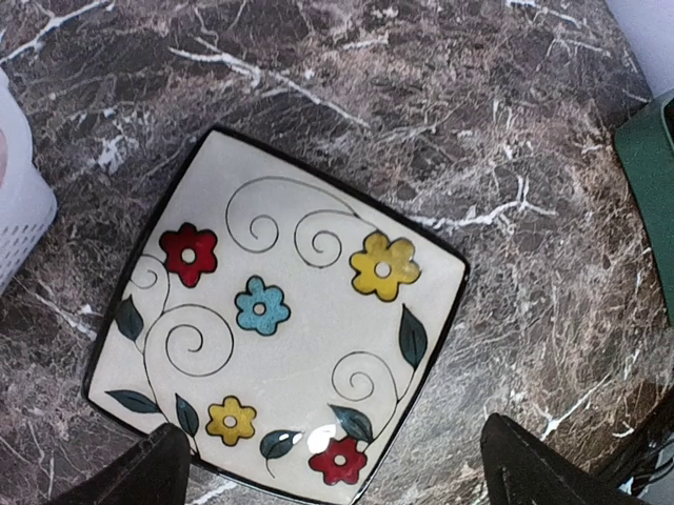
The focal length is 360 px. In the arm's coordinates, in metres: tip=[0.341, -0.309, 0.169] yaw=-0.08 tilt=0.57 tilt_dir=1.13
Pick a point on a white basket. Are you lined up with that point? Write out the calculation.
White basket: at (26, 197)
Going straight down, the gripper lands at: (288, 360)
Gap right in the picture ≈ -0.156 m
Gap up in the picture ≈ 0.094 m
Picture right, in the arm's axes = (cos(yaw), sin(yaw)) = (cos(-0.08), sin(-0.08)) = (0.997, -0.080)
Picture up, in the arm's axes = (-sin(yaw), cos(yaw)) = (0.080, 0.997)
Move = gap right × picture right + gap up × picture up = -0.156 × (0.997, -0.080) + 0.094 × (0.080, 0.997) = (-0.148, 0.106) m
New position = tip + move = (0.341, -0.309) + (-0.148, 0.106) = (0.193, -0.203) m
Length of the move = √((-0.148)² + 0.106²) = 0.182 m
Lined up (within 0.02 m)? 0.182 ≥ 0.02, so no
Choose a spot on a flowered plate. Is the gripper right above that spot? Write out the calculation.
Flowered plate: at (281, 310)
Going straight down, the gripper lands at: (288, 360)
Gap right in the picture ≈ -0.004 m
Gap up in the picture ≈ 0.033 m
Picture right, in the arm's axes = (cos(yaw), sin(yaw)) = (cos(-0.08), sin(-0.08)) = (0.997, -0.080)
Picture up, in the arm's axes = (-sin(yaw), cos(yaw)) = (0.080, 0.997)
Move = gap right × picture right + gap up × picture up = -0.004 × (0.997, -0.080) + 0.033 × (0.080, 0.997) = (-0.001, 0.033) m
New position = tip + move = (0.341, -0.309) + (-0.001, 0.033) = (0.340, -0.276) m
Length of the move = √((-0.001)² + 0.033²) = 0.033 m
Lined up (within 0.02 m)? 0.033 ≥ 0.02, so no
